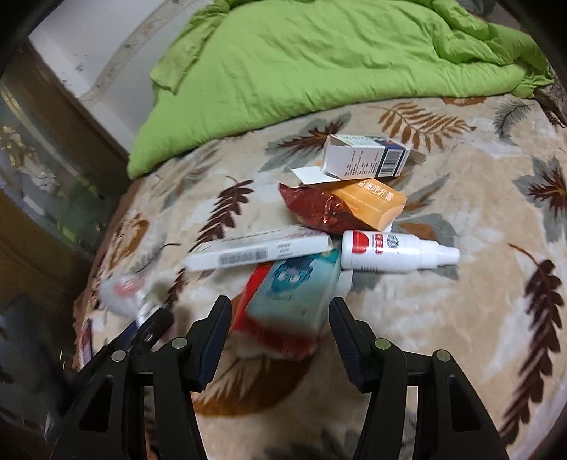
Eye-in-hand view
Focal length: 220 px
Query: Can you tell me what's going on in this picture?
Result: A black two-fingered gripper is reaching toward a small heap of packets, boxes and a white container on a leaf-patterned cloth, with a bright green cover behind them.
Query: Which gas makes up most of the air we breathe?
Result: Nitrogen
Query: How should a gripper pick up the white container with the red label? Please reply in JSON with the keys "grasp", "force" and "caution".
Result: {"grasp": "close the fingers across its narrow width, around the middle of the body", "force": "gentle to moderate", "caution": "it looks rounded, so it may roll or slip"}
Query: How far back from the lens is the glossy red foil wrapper located at [312, 208]? Reply in plain English.
Result: Along the camera's viewing axis, the glossy red foil wrapper located at [312, 208] is 0.173 m out.
Query: Depth to the soft teal tissue pack located at [298, 290], please. Reply in plain English.
Result: From the lens, the soft teal tissue pack located at [298, 290] is about 0.151 m away.
Query: Depth estimate for the point at [414, 373], please. Reply in plain English.
Result: Relative to the camera, the point at [414, 373] sits at a depth of 0.061 m.
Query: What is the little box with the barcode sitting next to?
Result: It is right next to an orange box, at the back of the pile.
Query: quick check: the point at [329, 418] or the point at [199, 343] closer to cam? Reply in plain English.
Result: For the point at [329, 418] versus the point at [199, 343], closer to the camera is the point at [199, 343].
